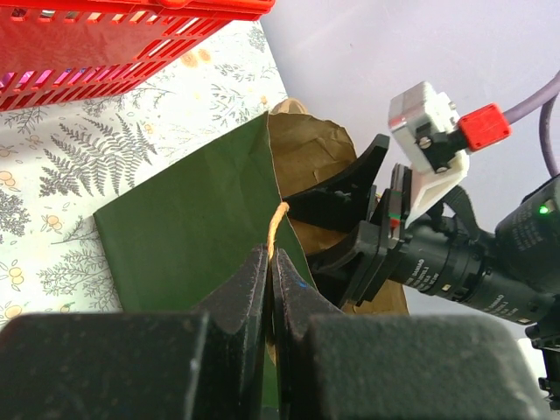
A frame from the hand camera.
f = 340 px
estimated depth of the point at (213,164) (mm)	241
nearer the camera, the point at (329,169) or the point at (530,140)	point at (329,169)
the point at (535,255) vs the point at (278,62) farther	point at (278,62)
the point at (108,285) camera depth (mm)	381
